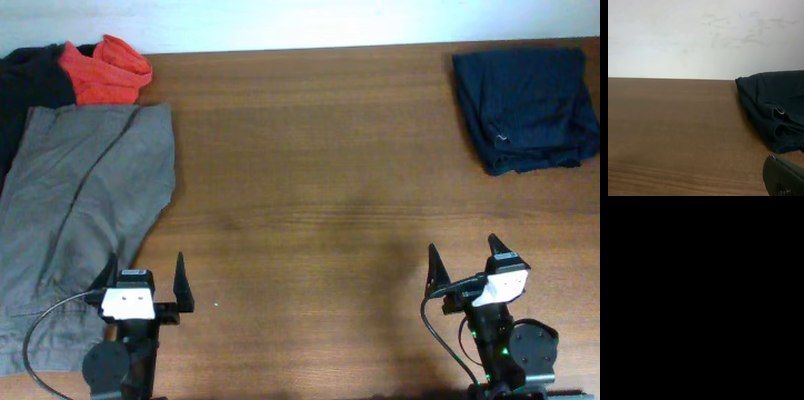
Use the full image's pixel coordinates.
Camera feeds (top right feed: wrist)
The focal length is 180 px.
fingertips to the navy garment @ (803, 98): 41.5 cm.
